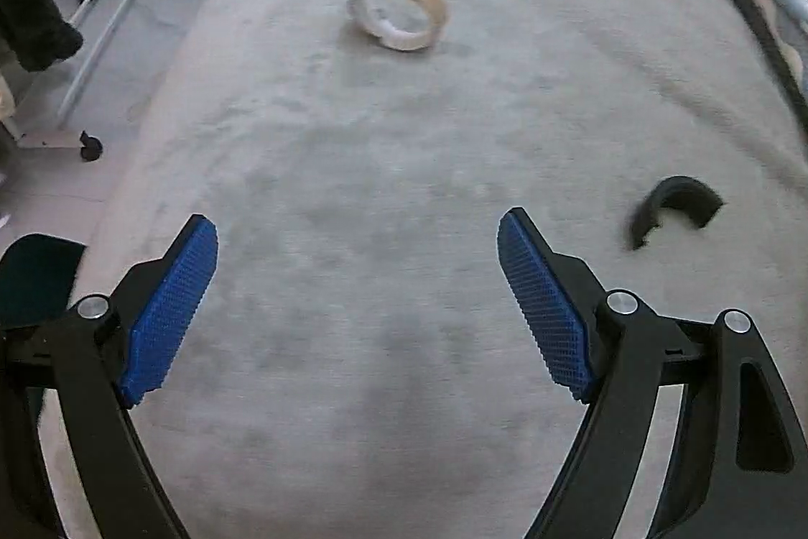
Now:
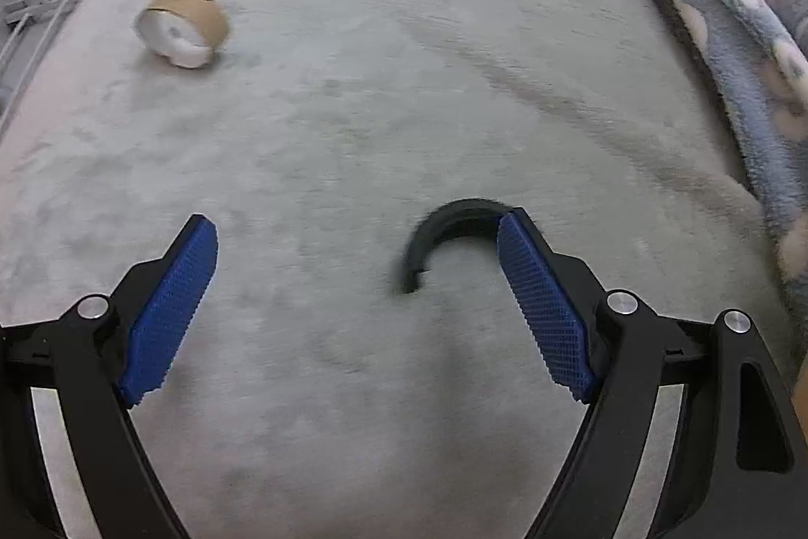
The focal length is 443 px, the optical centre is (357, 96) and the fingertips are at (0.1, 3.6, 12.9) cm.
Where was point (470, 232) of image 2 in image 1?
[674, 205]
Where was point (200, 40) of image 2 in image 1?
[427, 25]
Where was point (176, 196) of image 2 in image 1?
[425, 168]
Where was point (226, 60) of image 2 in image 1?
[436, 47]
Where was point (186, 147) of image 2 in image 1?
[418, 124]
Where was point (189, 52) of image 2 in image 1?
[404, 35]
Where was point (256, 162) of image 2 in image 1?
[497, 141]
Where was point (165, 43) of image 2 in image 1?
[374, 24]
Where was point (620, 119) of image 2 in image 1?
[751, 128]
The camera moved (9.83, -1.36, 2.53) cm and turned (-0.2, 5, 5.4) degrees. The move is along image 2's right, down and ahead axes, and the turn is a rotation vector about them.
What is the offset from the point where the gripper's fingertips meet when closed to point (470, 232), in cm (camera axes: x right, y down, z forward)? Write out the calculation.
Match in image 1: (674, 205)
Lens distortion: too large to triangulate
Depth by eye ≈ 16.2 cm
Right of the camera ≈ 4.4 cm
Down from the camera ≈ 5.3 cm
From the fingertips = (right, down, depth) - fingertips = (4.4, 5.3, 16.2) - (0.1, 3.6, 12.9) = (4.3, 1.7, 3.3) cm
Between the fingers? no
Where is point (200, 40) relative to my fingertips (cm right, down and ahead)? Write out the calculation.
Match in image 1: (427, 25)
Lens distortion: small
With the camera's turn undone = (427, 25) rotated by (0.2, -5, -5.4) degrees = (381, 20)
Disparity in x = 381 - 200 = 181 px
Pixels from centre = 381 - 357 = 24 px
Depth = (focal length × move right - pixels from centre × move ahead) / disparity = (443 × 9.83 - 24 × 2.53) / 181 = (4354.69 - 60.72) / 181 = 4293.97 / 181 = 23.7 cm
Right of the camera ≈ -8.8 cm
Down from the camera ≈ -3.2 cm
From the fingertips = (right, down, depth) - fingertips = (-8.8, -3.2, 23.7) - (0.1, 3.6, 12.9) = (-8.9, -6.8, 10.8) cm
Between the fingers? no
